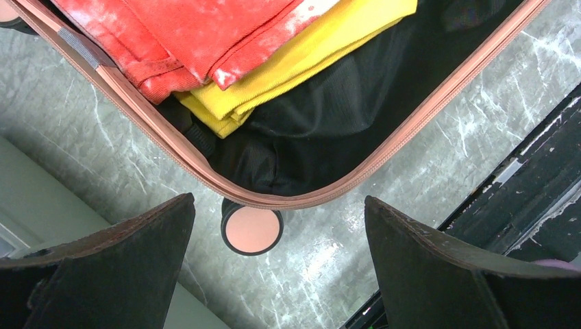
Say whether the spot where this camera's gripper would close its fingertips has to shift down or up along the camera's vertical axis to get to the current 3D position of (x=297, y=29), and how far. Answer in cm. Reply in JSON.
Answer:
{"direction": "up", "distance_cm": 11.1}

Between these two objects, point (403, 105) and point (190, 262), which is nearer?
point (403, 105)

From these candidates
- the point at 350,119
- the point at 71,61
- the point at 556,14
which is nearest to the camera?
the point at 71,61

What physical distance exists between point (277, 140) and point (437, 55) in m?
0.145

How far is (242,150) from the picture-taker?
231 millimetres

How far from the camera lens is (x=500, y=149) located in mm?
298

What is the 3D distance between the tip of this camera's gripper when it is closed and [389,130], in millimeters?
103

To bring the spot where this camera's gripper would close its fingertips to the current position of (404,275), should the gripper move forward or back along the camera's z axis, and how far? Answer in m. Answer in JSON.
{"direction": "back", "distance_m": 0.052}

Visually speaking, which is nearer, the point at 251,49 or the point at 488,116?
the point at 251,49

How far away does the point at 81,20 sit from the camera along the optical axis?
0.682 feet

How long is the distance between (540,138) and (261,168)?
28.7 cm

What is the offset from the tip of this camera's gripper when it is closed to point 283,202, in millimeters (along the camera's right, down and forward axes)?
(2, 6, 44)

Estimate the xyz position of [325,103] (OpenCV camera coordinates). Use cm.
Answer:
(3.2, -5.7, 26.7)

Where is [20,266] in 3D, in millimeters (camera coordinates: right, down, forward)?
(-55, 21, 60)

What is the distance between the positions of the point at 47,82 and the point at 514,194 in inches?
19.40

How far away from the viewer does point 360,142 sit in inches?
9.15

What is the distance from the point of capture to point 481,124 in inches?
11.66

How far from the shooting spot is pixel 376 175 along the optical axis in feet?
0.994

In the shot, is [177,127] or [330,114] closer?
[177,127]

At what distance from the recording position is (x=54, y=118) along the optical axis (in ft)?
0.991

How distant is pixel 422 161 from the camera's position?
301 mm

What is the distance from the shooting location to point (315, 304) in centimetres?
31.7

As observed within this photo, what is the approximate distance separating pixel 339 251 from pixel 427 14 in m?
0.236

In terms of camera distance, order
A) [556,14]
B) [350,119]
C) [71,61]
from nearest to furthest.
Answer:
1. [71,61]
2. [350,119]
3. [556,14]

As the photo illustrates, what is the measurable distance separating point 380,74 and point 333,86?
0.136 feet

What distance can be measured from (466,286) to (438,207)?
0.880ft

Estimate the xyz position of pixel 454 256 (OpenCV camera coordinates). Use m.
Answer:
(0.043, 0.023, 0.076)
